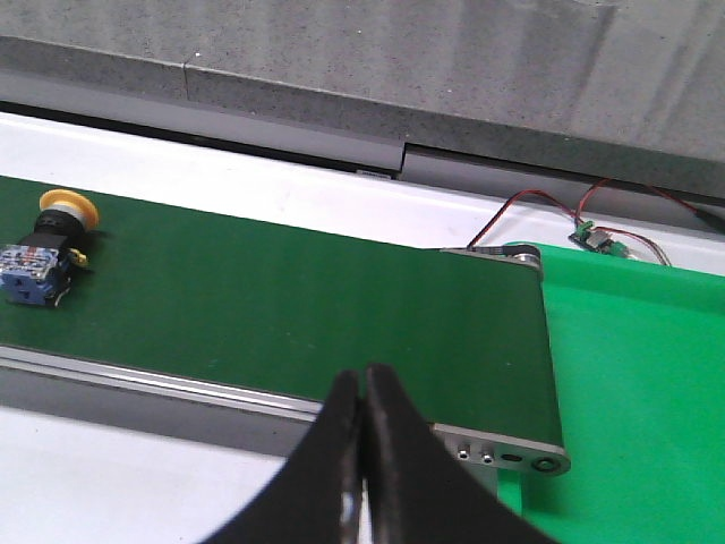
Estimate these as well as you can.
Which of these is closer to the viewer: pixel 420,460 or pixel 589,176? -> pixel 420,460
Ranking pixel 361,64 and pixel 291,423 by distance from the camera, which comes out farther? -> pixel 361,64
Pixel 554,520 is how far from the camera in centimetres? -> 34.8
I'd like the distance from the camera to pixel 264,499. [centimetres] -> 6.9
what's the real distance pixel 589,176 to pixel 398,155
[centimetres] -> 19.6
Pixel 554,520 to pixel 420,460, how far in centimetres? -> 32.3
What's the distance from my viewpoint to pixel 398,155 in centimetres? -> 59.3
